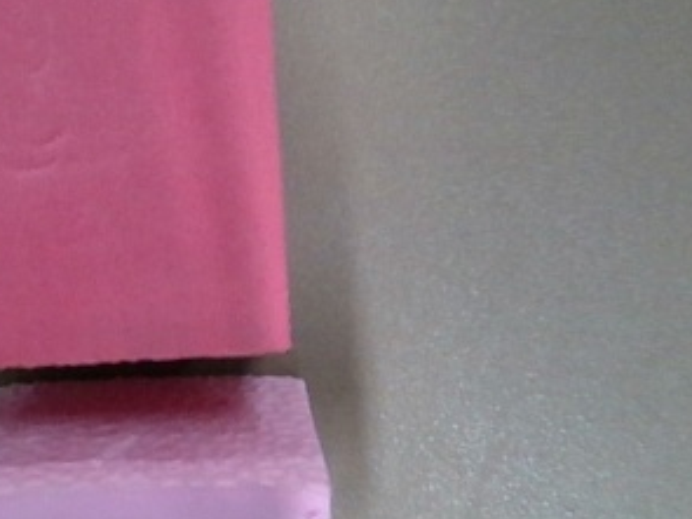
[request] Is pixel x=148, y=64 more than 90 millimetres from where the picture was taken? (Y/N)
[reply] Y
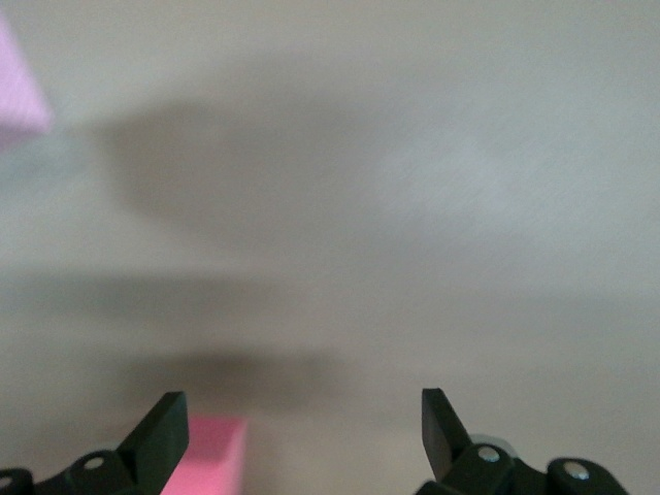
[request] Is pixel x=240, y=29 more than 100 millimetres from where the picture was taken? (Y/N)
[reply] Y
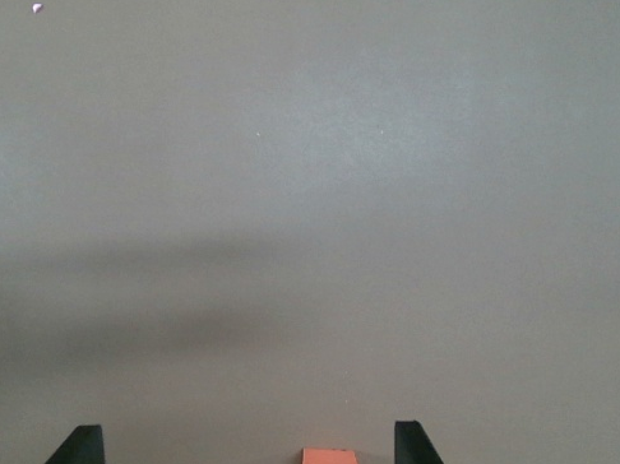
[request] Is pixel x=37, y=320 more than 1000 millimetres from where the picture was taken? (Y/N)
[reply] N
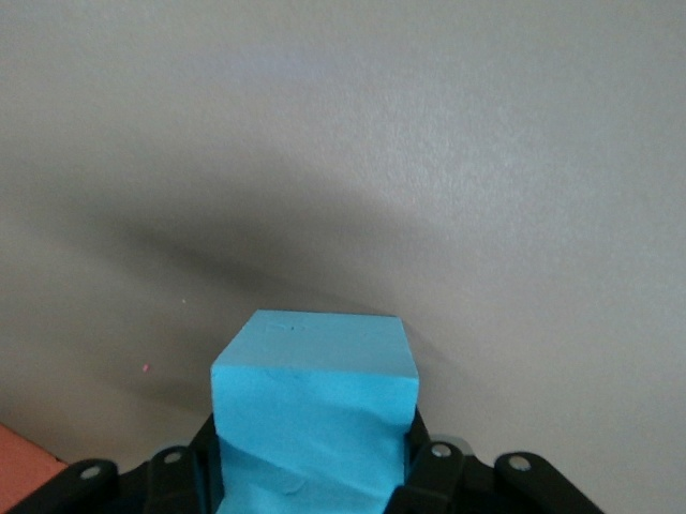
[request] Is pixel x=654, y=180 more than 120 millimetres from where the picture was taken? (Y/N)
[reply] Y
